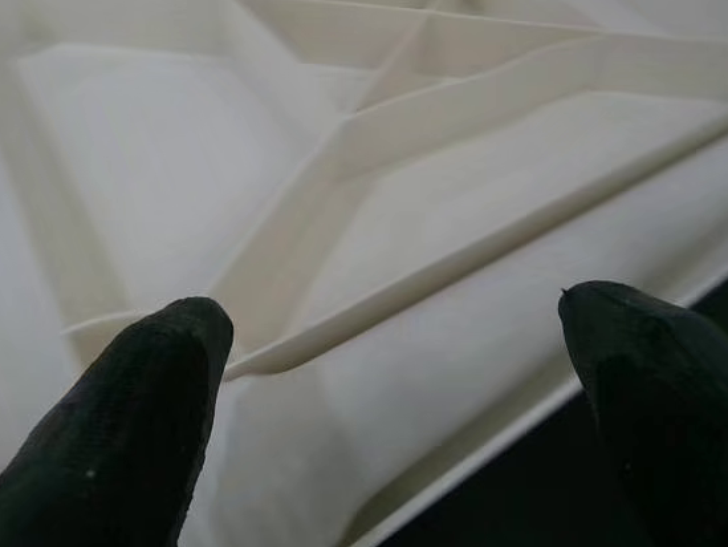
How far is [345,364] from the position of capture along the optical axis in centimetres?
13.6

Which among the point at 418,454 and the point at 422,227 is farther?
the point at 422,227

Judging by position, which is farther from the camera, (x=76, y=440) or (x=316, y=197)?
(x=316, y=197)

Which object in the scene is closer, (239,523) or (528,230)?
(239,523)

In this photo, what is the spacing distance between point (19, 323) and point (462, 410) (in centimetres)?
11.9

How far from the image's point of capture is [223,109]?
0.205 meters

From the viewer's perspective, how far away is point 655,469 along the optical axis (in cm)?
7.1

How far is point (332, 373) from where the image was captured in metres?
0.134

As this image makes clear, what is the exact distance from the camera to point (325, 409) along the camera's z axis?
12.9 centimetres

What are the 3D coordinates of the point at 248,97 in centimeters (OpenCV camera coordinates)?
(-4.6, -7.0, 20.9)

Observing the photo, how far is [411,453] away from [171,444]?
0.230 ft

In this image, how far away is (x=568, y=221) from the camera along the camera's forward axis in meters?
0.184

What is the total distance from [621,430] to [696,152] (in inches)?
7.13

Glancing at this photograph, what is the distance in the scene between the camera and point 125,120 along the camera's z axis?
197 millimetres

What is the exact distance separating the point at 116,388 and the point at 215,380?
2.4 centimetres

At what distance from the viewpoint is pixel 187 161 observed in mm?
189

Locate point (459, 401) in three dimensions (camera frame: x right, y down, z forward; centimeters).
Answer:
(2.4, 3.3, 13.6)

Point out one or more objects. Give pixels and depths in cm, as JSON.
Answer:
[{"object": "ribbed underside", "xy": [371, 190], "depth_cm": 18.9}]
